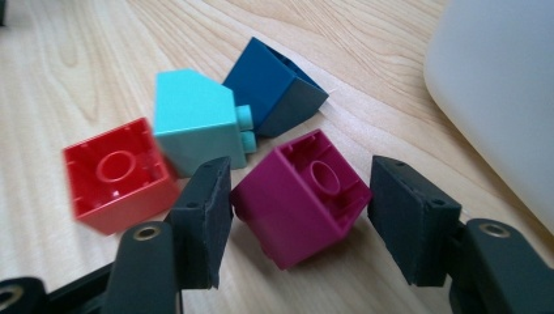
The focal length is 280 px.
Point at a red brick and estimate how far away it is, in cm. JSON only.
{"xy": [119, 174], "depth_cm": 10.6}
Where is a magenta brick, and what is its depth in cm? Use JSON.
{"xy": [301, 196], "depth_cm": 7.0}
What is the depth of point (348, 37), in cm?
16.9
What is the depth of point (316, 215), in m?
0.068
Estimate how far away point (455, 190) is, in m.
0.116
